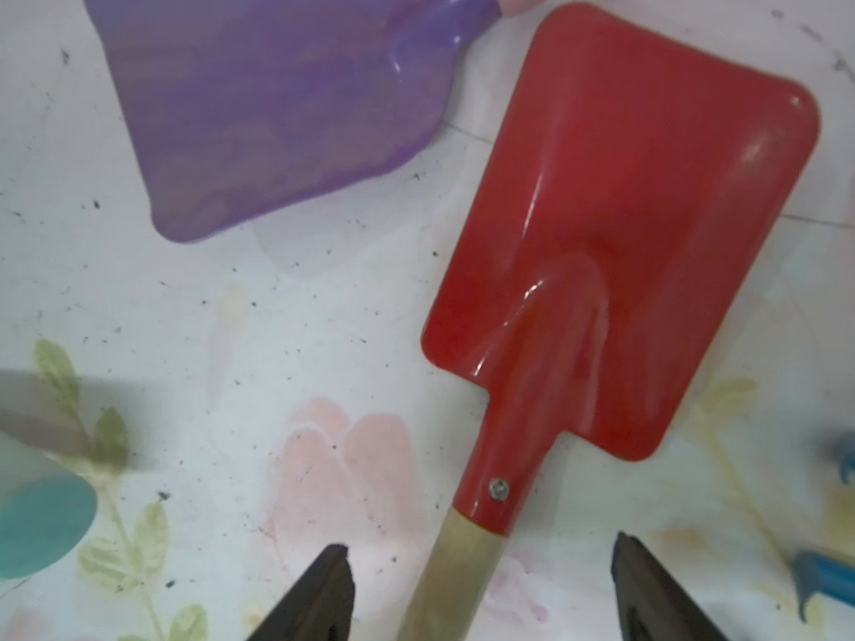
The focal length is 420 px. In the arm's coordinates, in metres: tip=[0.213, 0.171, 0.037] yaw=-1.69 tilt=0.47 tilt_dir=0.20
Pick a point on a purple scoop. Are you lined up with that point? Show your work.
Purple scoop: pixel (280, 95)
Spot straight below the gripper: (485, 549)
Gap right in the picture ~ -0.058 m
Gap up in the picture ~ 0.109 m
Picture right, in the arm's axes = (cos(yaw), sin(yaw)) = (cos(-1.69), sin(-1.69)) = (-0.119, -0.993)
Picture up, in the arm's axes = (-sin(yaw), cos(yaw)) = (0.993, -0.119)
Move = gap right * picture right + gap up * picture up = -0.058 * (-0.119, -0.993) + 0.109 * (0.993, -0.119) = (0.115, 0.045) m
Target = tip + move = (0.213, 0.171) + (0.115, 0.045) = (0.328, 0.216) m
Distance to move = sqrt(0.115**2 + 0.045**2) = 0.123 m
Lined up (within 0.02 m)? 0.123 >= 0.02, so no
